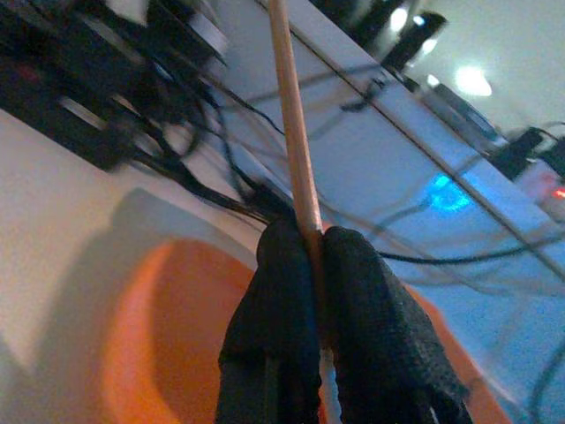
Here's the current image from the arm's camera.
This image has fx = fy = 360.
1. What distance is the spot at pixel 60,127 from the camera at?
Approximately 226 mm.
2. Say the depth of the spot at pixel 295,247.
I'd estimate 80 mm.
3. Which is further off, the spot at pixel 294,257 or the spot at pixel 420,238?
Probably the spot at pixel 420,238.
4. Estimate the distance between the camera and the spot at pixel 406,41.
The depth is 481 mm.
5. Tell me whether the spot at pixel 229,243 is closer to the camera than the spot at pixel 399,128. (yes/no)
yes
